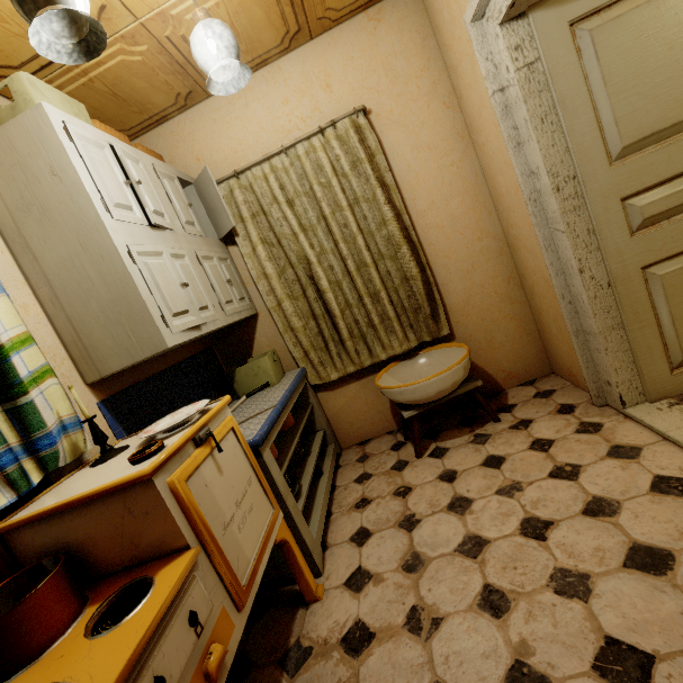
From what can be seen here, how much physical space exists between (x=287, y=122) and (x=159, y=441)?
2419 mm

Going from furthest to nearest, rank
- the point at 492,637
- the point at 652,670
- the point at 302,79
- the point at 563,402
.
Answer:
the point at 302,79, the point at 563,402, the point at 492,637, the point at 652,670

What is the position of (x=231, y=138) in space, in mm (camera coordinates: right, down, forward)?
(-825, -1514, 2680)

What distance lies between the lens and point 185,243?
2.17m

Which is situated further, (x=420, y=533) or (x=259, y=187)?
(x=259, y=187)

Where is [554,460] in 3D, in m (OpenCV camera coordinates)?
(1.13, 0.63, 1.92)

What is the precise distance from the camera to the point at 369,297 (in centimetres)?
275

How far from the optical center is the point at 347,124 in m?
2.48

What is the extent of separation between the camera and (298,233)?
2659 mm

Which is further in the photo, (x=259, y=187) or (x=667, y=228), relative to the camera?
(x=259, y=187)

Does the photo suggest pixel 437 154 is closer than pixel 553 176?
No

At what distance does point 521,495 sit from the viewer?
70.5 inches

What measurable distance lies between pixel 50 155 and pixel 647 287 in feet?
9.48

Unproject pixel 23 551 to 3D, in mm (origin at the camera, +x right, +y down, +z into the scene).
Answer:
(-1005, 664, 1134)

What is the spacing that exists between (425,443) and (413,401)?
0.48 m

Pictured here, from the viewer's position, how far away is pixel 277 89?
259 cm

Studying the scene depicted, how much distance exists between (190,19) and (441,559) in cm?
303

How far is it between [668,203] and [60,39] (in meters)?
2.58

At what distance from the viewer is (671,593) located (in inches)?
45.5

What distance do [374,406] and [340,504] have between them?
0.89m

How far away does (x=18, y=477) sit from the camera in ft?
4.00

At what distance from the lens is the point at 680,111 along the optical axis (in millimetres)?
1697

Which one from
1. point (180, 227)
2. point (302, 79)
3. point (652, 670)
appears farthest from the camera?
point (302, 79)
